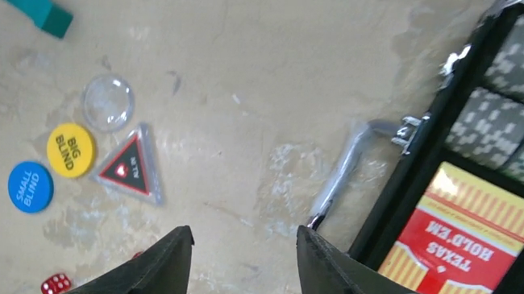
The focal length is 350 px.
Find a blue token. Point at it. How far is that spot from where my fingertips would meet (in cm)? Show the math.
Where the fingertips would meet: at (241, 253), depth ~ 14.8 cm
Blue token: at (29, 184), depth ~ 33.1 cm
Forward = object depth - fingertip depth = 33.1 - 14.8 = 18.3 cm
Right of the fingertips ~ -20.5 cm
Down from the fingertips ~ -3.3 cm
Distance = sqrt(forward**2 + right**2 + down**2) = sqrt(18.3**2 + (-20.5)**2 + (-3.3)**2) = 27.7 cm
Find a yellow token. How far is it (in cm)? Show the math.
Pixel: (72, 151)
Edges: (71, 123), (71, 177)
Apparent size = 177 - 123 = 54 px
Physical size ~ 4.9 cm
Depth = focal length * physical size / apparent size = 350 * 4.9 / 54 = 31.8 cm
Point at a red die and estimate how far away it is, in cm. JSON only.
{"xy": [50, 287], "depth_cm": 31.9}
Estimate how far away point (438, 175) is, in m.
0.220
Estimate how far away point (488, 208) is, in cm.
21.4
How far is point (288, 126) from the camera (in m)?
0.271
